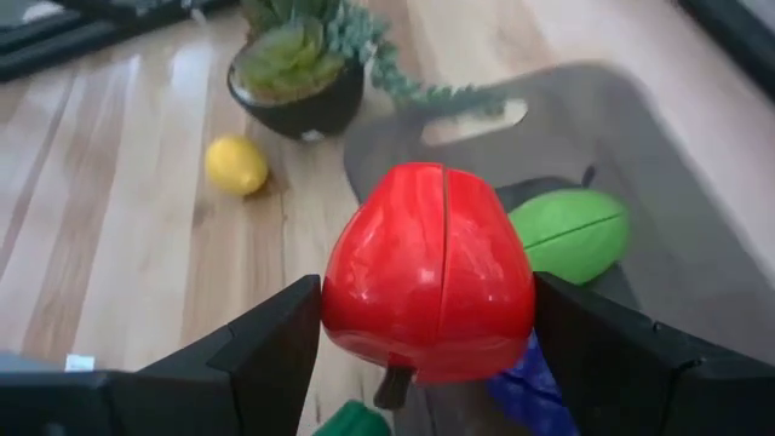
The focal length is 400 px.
Question: If the two were slid sideways, each keeping its distance from the camera, until they overlapped in the picture, which of the red toy fruit located at (429, 294) or the light green fruit located at (572, 225) would be on top?
Answer: the red toy fruit

Question: To bring the camera into contact with one of the red toy fruit located at (429, 294) or the light green fruit located at (572, 225), which needs less travel?
Answer: the red toy fruit

Question: Which of the red toy fruit located at (429, 294) or the light green fruit located at (572, 225) sits with a smaller gap to the image's lower border?
Answer: the red toy fruit

Question: From the camera's view, does putting your hand on the left side of the red toy fruit located at (429, 294) and pushing move the red toy fruit located at (429, 294) toward the light green fruit located at (572, 225)?
Answer: yes

Question: False or true: from the camera, it is false that the light green fruit located at (572, 225) is right of the red toy fruit located at (429, 294)?
Answer: false

